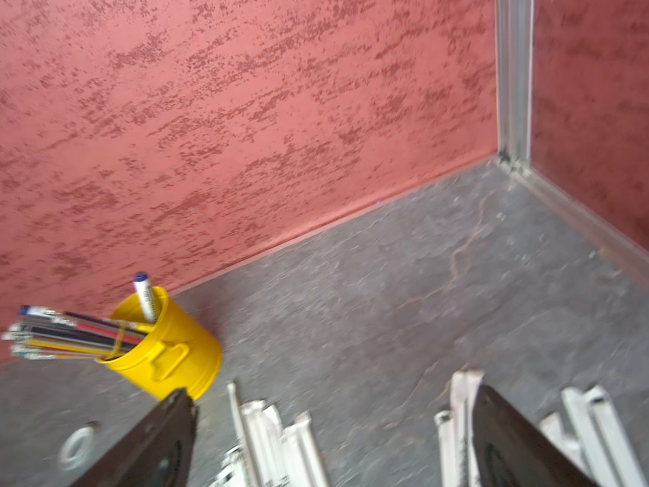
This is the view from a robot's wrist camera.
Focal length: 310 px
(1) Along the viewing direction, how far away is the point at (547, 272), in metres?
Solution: 0.348
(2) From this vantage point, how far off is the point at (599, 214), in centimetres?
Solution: 37.3
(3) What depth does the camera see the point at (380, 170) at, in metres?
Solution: 0.527
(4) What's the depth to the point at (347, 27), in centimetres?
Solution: 39.6
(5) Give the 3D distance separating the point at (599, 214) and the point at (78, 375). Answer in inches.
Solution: 31.2
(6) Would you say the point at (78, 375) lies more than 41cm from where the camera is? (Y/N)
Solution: Y.
